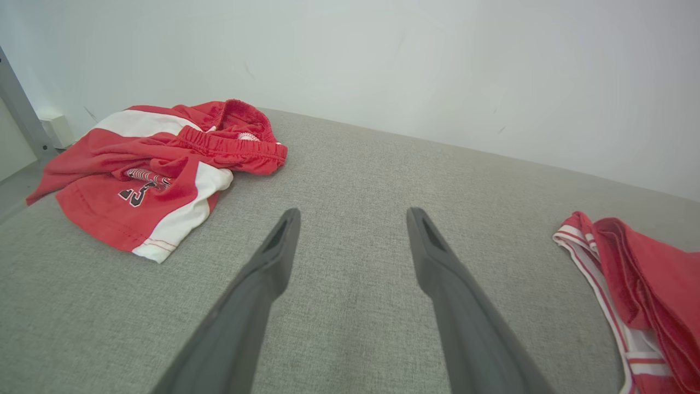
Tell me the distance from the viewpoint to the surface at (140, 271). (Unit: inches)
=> 7.6in
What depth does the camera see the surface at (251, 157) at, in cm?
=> 26.8cm
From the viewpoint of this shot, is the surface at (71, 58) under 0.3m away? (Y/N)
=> N
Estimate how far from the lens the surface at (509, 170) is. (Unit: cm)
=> 39.3cm
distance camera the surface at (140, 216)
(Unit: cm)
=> 21.7cm
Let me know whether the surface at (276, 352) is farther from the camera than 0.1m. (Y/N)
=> Y
